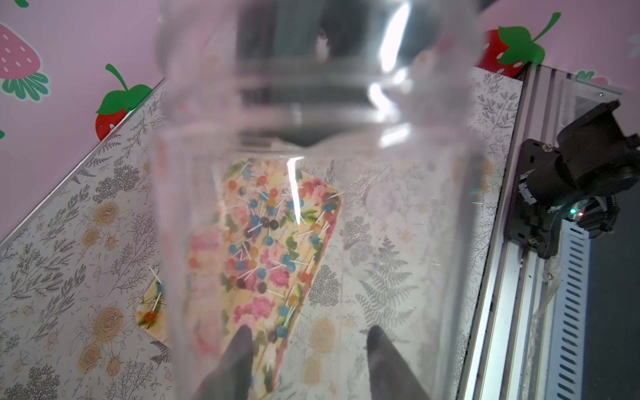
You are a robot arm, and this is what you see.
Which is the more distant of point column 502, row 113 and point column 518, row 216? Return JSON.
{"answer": "point column 502, row 113"}
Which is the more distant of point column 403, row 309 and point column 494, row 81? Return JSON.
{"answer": "point column 494, row 81"}
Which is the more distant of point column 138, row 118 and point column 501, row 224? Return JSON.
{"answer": "point column 138, row 118"}
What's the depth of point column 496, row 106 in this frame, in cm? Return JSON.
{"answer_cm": 47}
